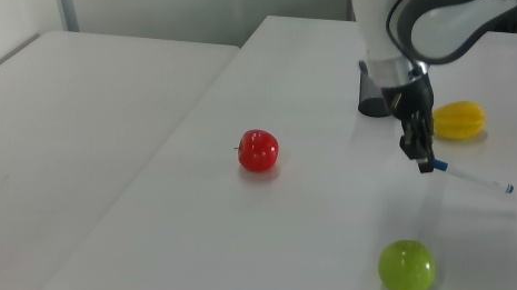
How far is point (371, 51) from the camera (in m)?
1.023
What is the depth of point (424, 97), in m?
1.049
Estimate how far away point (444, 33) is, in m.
0.870
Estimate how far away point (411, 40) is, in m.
0.894
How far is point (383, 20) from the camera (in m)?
0.976
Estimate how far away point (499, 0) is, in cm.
83.9
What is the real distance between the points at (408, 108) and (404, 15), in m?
0.194
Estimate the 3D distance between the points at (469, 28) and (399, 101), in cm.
20.5
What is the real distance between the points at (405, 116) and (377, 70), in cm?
8.8
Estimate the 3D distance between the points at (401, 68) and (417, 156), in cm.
16.0
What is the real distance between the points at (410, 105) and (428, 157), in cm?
11.4
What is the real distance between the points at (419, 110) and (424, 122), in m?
0.031
